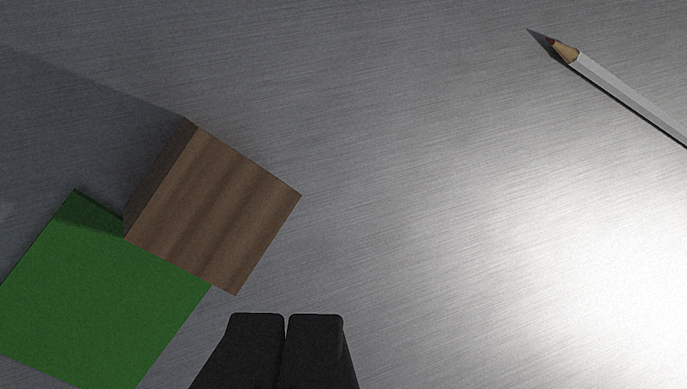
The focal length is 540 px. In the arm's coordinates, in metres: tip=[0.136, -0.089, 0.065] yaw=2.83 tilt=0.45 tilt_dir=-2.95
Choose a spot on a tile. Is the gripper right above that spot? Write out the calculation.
Tile: at (92, 301)
Where the gripper would land: (221, 242)
Error right in the image ≈ -0.037 m
Error up in the image ≈ -0.026 m
Image right, in the arm's axes = (cos(yaw), sin(yaw)) = (cos(2.83), sin(2.83)) = (-0.952, 0.307)
Image up, in the arm's axes = (-sin(yaw), cos(yaw)) = (-0.307, -0.952)
Move = error right × image right + error up × image up = -0.037 × (-0.952, 0.307) + (-0.026) × (-0.307, -0.952) = (0.043, 0.013) m
Target = tip + move = (0.136, -0.089) + (0.043, 0.013) = (0.179, -0.076) m
Length of the move = √(0.043² + 0.013²) = 0.045 m
Lined up (within 0.02 m)? 0.045 ≥ 0.02, so no
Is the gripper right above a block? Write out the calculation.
Block: at (207, 208)
Where the gripper would land: (221, 242)
Error right in the image ≈ -0.003 m
Error up in the image ≈ 0.010 m
Image right, in the arm's axes = (cos(yaw), sin(yaw)) = (cos(2.83), sin(2.83)) = (-0.952, 0.307)
Image up, in the arm's axes = (-sin(yaw), cos(yaw)) = (-0.307, -0.952)
Move = error right × image right + error up × image up = -0.003 × (-0.952, 0.307) + 0.010 × (-0.307, -0.952) = (0.000, -0.010) m
Target = tip + move = (0.136, -0.089) + (0.000, -0.010) = (0.136, -0.099) m
Length of the move = √(0.000² + (-0.010)²) = 0.010 m
Lined up (within 0.02 m)? 0.010 < 0.02, so yes
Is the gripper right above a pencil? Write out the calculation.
Pencil: at (620, 90)
Where the gripper would land: (221, 242)
Error right in the image ≈ 0.184 m
Error up in the image ≈ 0.041 m
Image right, in the arm's axes = (cos(yaw), sin(yaw)) = (cos(2.83), sin(2.83)) = (-0.952, 0.307)
Image up, in the arm's axes = (-sin(yaw), cos(yaw)) = (-0.307, -0.952)
Move = error right × image right + error up × image up = 0.184 × (-0.952, 0.307) + 0.041 × (-0.307, -0.952) = (-0.188, 0.017) m
Target = tip + move = (0.136, -0.089) + (-0.188, 0.017) = (-0.052, -0.072) m
Length of the move = √((-0.188)² + 0.017²) = 0.189 m
Lined up (within 0.02 m)? 0.189 ≥ 0.02, so no
